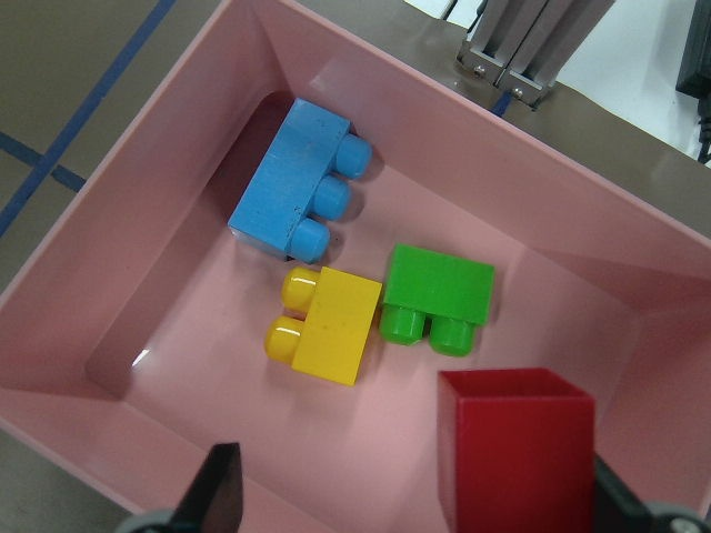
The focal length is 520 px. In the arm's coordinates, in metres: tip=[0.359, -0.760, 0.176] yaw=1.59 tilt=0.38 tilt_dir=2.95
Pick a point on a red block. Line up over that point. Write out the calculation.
Red block: at (514, 432)
Where the gripper would land: (356, 427)
Gap right in the picture ≈ 0.023 m
Gap up in the picture ≈ 0.008 m
Picture right, in the arm's axes = (cos(yaw), sin(yaw)) = (cos(1.59), sin(1.59)) = (-0.019, 1.000)
Picture up, in the arm's axes = (-sin(yaw), cos(yaw)) = (-1.000, -0.019)
Move = gap right * picture right + gap up * picture up = 0.023 * (-0.019, 1.000) + 0.008 * (-1.000, -0.019) = (-0.008, 0.023) m
New position = tip + move = (0.359, -0.760) + (-0.008, 0.023) = (0.351, -0.737) m
Length of the move = sqrt((-0.008)^2 + 0.023^2) = 0.024 m
Lined up before the move (within 0.02 m)? 0.024 >= 0.02, so no
